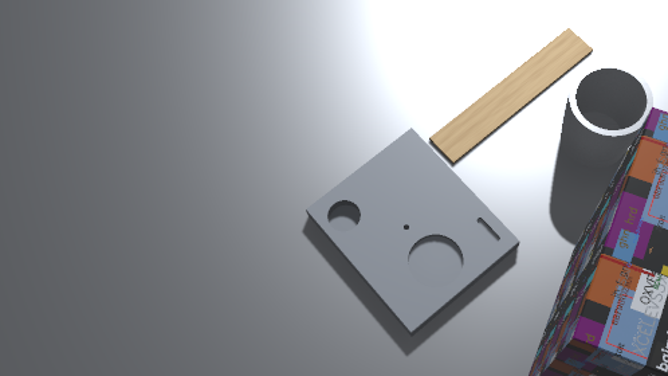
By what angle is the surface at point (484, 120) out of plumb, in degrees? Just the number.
90
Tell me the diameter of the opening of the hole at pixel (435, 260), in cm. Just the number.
4.1
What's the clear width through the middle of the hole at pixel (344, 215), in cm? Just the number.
2.5
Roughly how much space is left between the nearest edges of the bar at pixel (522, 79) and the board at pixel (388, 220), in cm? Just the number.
0.8
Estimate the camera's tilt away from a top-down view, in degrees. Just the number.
24
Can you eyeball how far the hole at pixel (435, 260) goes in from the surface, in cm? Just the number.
0.4
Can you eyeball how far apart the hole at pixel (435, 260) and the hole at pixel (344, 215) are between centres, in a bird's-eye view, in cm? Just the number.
7.8
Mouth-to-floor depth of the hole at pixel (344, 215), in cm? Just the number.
1.0
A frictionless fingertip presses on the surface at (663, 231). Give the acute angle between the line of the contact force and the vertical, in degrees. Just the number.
0
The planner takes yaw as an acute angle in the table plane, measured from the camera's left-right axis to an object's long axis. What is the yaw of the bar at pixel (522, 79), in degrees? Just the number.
38
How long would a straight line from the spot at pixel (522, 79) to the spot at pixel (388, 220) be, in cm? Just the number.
16.5
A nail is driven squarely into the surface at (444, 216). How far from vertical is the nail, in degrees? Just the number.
0
